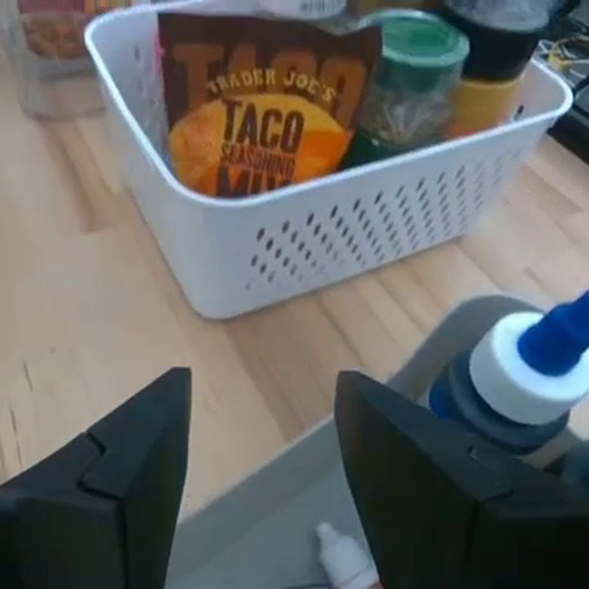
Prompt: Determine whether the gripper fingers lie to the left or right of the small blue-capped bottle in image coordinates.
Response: left

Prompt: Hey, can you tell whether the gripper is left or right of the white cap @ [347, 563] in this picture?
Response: left

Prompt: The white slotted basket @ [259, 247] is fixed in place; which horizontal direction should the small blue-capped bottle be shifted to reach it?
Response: left

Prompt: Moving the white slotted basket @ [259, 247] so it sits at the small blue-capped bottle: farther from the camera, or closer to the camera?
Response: closer

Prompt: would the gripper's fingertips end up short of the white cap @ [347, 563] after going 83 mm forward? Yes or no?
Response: no

